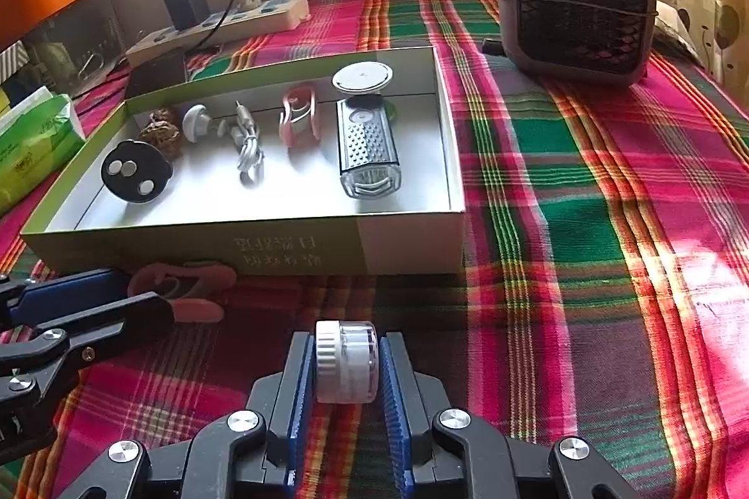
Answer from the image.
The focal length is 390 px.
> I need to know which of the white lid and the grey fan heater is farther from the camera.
the grey fan heater
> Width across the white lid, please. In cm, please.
roughly 1.7 cm
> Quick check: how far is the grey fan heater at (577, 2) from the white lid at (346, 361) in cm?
roughly 25.2 cm
